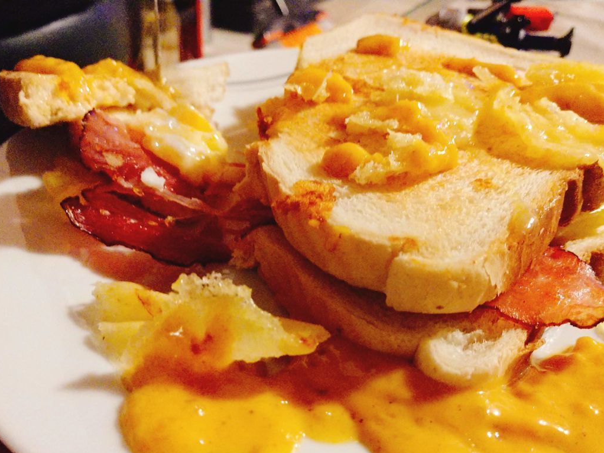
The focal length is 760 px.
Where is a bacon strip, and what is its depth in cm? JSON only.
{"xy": [145, 227], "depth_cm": 23.9}
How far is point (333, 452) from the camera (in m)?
0.189
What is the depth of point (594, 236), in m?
0.258
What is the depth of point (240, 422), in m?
0.190
